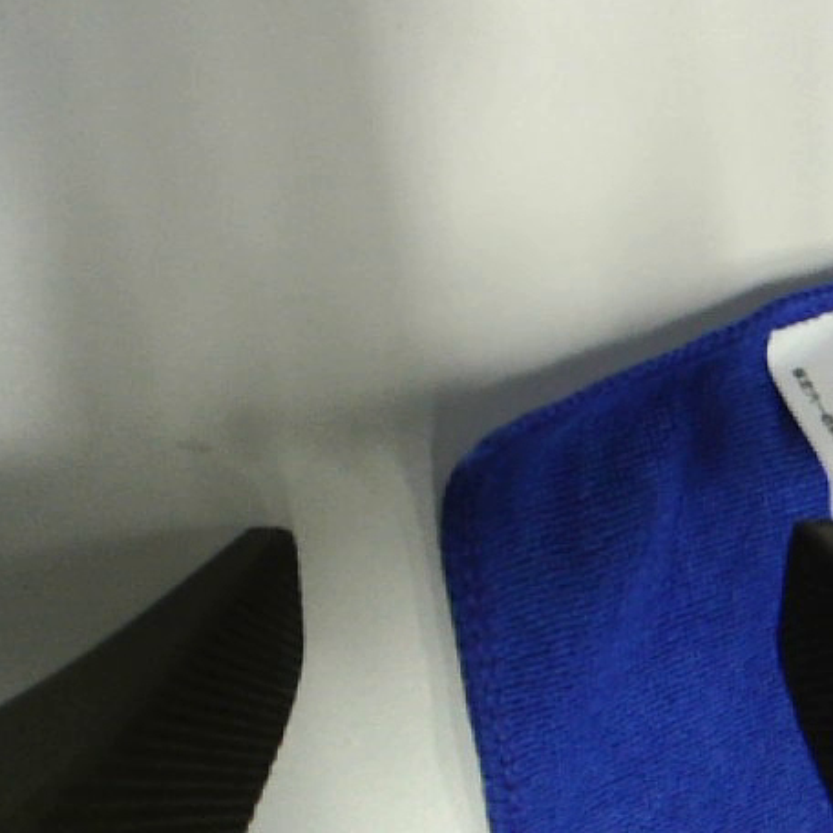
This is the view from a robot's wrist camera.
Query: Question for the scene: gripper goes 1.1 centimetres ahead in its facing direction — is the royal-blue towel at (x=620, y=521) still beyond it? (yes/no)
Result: yes
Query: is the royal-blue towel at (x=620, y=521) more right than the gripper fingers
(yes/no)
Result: yes
